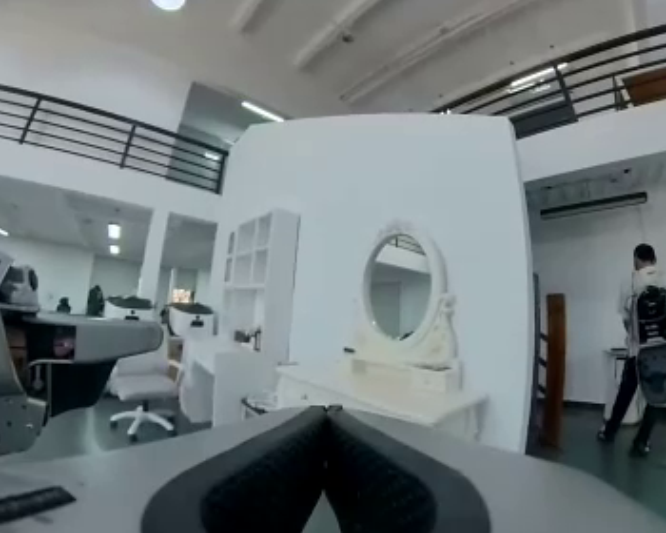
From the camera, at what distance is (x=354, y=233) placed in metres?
1.871

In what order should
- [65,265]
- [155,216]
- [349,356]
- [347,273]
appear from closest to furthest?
[349,356]
[347,273]
[155,216]
[65,265]

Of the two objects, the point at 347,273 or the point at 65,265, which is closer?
the point at 347,273

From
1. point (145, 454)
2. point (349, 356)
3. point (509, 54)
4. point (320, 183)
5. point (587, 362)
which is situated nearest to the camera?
point (145, 454)

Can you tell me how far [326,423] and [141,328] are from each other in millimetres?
175

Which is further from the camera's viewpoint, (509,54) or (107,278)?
(107,278)

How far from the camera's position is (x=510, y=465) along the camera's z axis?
0.212ft

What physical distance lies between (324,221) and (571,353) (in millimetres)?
3059

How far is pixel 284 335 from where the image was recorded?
220.3cm

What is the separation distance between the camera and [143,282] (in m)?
3.468

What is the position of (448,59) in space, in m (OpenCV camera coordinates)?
(2.232, -3.962, 4.603)

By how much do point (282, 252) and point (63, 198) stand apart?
3.977 m

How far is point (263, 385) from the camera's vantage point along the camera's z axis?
2048 millimetres

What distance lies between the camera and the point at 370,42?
15.107 ft

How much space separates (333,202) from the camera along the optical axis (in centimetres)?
208.4

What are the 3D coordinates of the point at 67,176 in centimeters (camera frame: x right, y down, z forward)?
(-351.5, -118.7, 288.5)

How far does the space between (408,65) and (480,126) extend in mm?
4764

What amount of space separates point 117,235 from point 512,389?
20.018 ft

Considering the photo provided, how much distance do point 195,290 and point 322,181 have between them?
3.967m

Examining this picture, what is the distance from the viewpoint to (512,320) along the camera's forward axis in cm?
107.3

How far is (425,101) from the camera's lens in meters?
5.673

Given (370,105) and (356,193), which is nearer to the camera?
(356,193)

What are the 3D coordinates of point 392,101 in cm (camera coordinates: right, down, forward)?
(134.5, -365.9, 580.0)
